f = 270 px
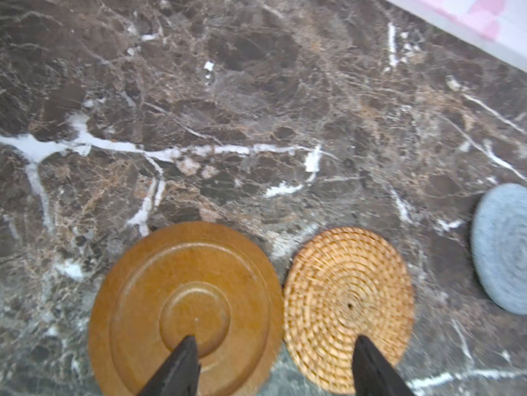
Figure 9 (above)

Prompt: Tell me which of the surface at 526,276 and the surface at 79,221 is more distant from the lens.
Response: I think the surface at 526,276.

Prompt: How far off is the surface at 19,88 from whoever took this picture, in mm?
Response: 161 millimeters.

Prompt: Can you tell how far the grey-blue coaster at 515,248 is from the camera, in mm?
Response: 231 millimeters from the camera.

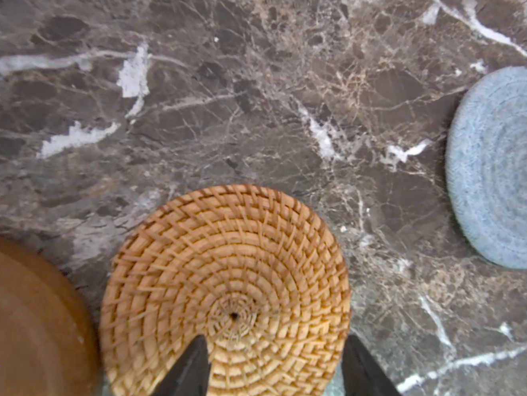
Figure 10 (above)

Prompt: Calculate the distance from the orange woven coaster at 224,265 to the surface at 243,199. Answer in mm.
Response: The distance is about 27 millimeters.

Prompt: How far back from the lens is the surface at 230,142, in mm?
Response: The depth is 119 millimeters.

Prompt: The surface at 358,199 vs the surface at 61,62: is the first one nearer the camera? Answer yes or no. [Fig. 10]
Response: No.

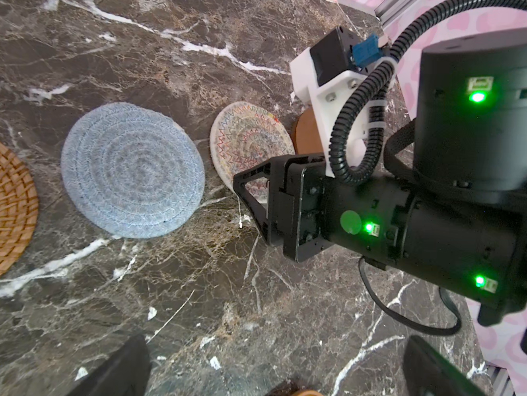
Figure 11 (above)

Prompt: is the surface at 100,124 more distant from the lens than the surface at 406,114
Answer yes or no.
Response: No.

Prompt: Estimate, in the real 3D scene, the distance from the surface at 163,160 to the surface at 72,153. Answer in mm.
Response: Looks like 63 millimeters.

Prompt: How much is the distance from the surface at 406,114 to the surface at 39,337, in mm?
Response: I get 583 millimeters.

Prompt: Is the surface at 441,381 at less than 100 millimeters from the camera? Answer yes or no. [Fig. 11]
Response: Yes.

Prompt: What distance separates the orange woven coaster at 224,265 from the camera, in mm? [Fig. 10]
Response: Looks like 114 millimeters.

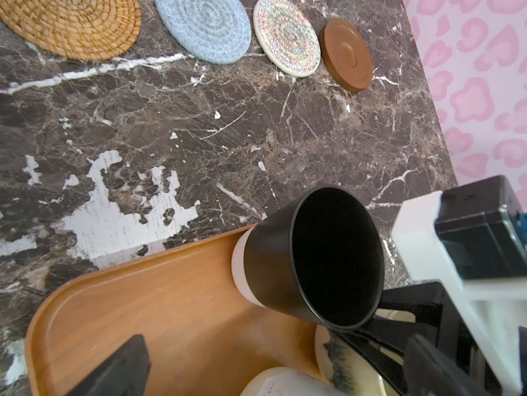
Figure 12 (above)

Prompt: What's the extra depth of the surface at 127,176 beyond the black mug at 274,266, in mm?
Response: It's 50 millimeters farther away.

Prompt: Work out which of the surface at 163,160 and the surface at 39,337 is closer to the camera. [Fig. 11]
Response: Closer: the surface at 39,337

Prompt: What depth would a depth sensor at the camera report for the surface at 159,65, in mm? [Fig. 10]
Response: Roughly 113 millimeters.

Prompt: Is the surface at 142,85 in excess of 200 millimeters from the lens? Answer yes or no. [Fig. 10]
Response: No.

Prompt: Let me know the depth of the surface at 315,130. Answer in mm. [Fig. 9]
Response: It's about 204 millimeters away.

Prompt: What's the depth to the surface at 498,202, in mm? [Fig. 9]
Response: Close to 233 millimeters.

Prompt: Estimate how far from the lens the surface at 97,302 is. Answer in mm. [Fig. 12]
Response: 198 millimeters from the camera.

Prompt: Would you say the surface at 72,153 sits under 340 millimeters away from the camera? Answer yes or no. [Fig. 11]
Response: Yes.

